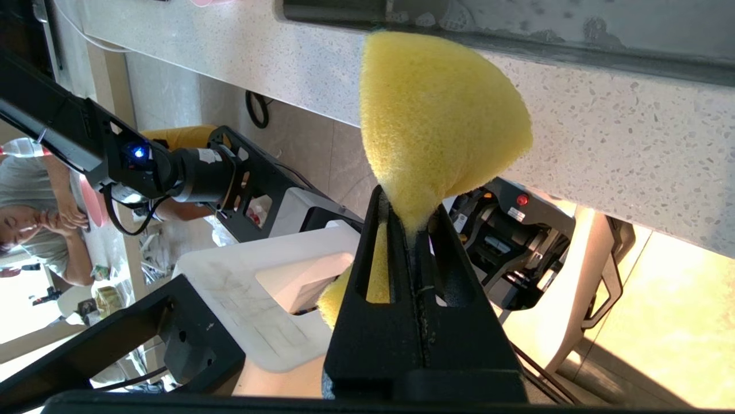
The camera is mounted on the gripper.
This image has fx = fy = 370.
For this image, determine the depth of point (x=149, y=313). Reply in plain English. Roughly 10.6 inches from the viewpoint.
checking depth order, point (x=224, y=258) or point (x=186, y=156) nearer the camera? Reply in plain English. Point (x=224, y=258) is in front.
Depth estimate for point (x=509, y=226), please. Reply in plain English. Maybe 40.0 inches.
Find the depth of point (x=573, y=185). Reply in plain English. Estimated at 11.5 inches.
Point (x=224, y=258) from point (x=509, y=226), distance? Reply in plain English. Roughly 33.9 inches in a straight line.
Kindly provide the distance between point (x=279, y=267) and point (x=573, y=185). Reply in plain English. Estimated: 10.4 inches.
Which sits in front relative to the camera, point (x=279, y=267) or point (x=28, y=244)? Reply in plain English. Point (x=279, y=267), it seems.
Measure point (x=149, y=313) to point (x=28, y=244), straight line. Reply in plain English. 76.9 inches
